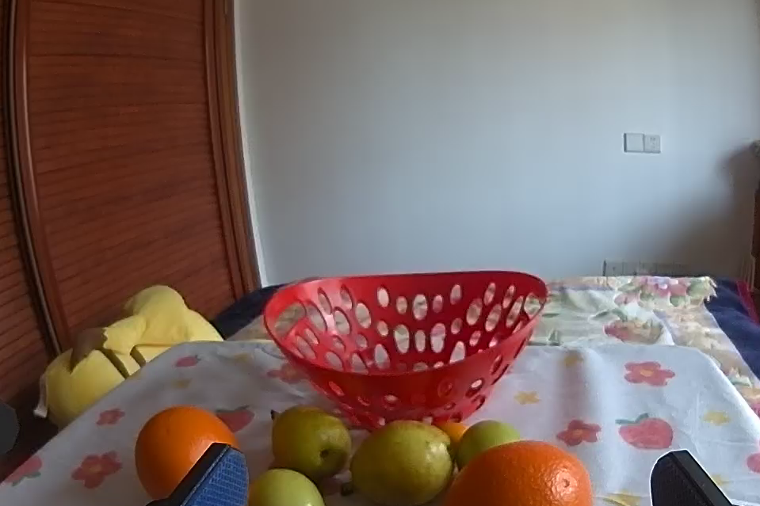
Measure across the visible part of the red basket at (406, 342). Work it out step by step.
Physical span ≈ 17.8 cm
Edge pixels: (284, 355), (524, 346)
Span in pixels = √((524 - 284)² + (355 - 346)²) = 240 px
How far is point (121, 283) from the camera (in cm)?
94.0
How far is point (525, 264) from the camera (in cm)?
229.7
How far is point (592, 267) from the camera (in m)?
2.247
